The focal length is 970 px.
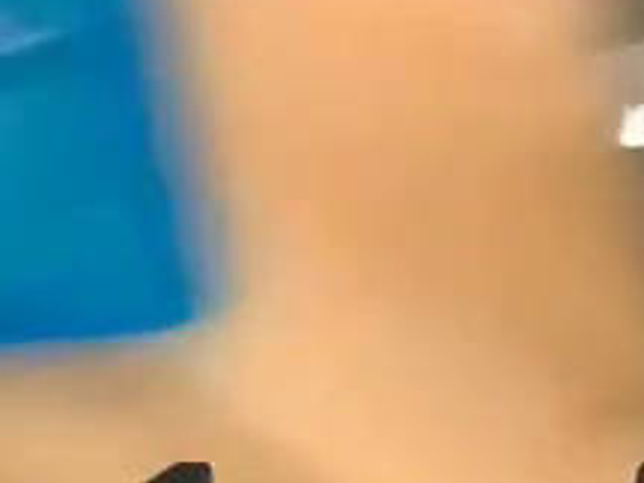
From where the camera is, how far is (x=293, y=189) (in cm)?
17.9

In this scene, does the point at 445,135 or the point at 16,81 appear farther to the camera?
the point at 16,81

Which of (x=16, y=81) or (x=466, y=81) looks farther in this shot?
(x=16, y=81)

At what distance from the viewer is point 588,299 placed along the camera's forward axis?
0.156m

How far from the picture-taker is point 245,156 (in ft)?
0.597

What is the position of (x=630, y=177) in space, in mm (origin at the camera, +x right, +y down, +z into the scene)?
(48, -10, 150)

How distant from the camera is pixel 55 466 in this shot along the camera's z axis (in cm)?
22.1

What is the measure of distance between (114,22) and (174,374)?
0.069 meters

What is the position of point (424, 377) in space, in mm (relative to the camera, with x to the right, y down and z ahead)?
(19, 24, 172)

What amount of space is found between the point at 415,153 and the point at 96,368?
8.8 centimetres

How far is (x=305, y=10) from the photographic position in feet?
0.562

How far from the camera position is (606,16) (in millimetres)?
148

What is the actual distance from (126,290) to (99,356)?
0.018m

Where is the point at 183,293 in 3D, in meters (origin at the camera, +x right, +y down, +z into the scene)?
(-0.027, 0.011, 0.194)

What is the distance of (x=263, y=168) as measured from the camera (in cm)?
18.1

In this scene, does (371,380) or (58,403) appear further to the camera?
(58,403)

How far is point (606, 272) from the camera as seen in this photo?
0.505ft

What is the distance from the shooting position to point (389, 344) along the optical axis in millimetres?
175

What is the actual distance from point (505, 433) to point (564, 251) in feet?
0.112

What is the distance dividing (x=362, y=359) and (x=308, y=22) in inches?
2.36

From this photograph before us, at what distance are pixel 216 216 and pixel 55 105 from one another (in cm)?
4.2
